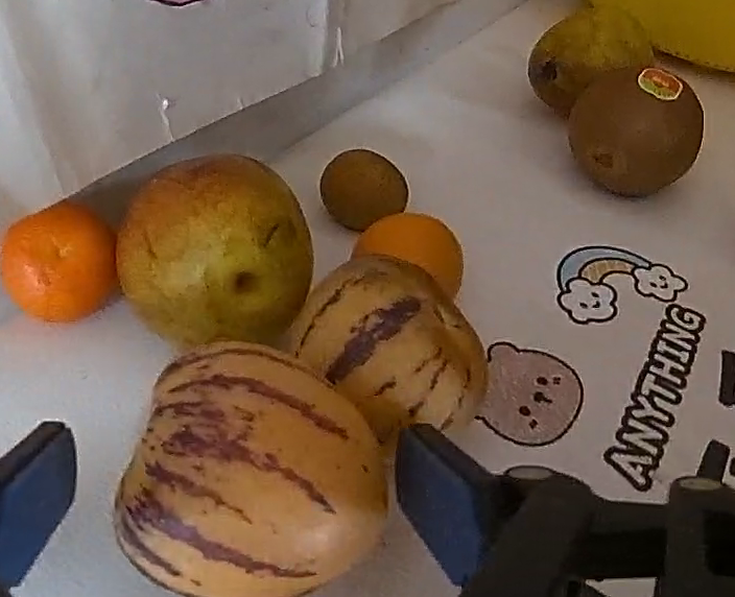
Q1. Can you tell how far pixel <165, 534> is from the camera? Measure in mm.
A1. 126

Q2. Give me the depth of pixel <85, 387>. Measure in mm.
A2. 190

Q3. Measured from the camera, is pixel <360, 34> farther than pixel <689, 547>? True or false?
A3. true

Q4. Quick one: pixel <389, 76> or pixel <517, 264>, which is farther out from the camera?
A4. pixel <389, 76>

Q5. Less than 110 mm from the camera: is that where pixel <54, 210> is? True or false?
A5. false

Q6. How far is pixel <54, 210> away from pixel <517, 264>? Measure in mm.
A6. 150

